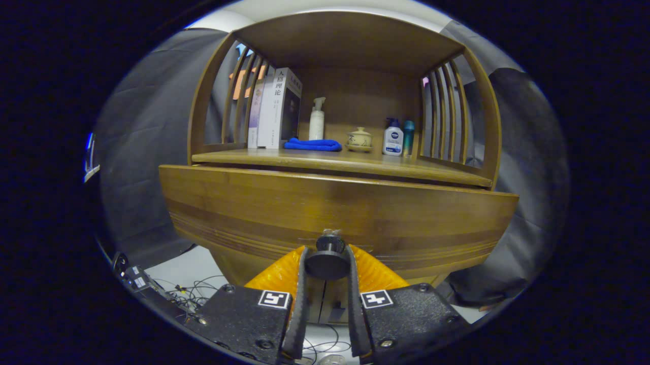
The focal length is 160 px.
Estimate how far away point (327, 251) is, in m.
0.110
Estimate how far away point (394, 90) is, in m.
0.443
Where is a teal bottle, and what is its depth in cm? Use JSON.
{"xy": [409, 137], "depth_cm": 47.2}
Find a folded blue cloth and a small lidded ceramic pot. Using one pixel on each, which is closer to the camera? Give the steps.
Folded blue cloth: at (313, 145), depth ≈ 38.8 cm
Small lidded ceramic pot: at (359, 138), depth ≈ 43.8 cm
Comparison: 38.8 < 43.8
Answer: folded blue cloth
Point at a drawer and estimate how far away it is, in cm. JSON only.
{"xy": [335, 213], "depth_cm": 13.9}
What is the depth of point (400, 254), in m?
0.145
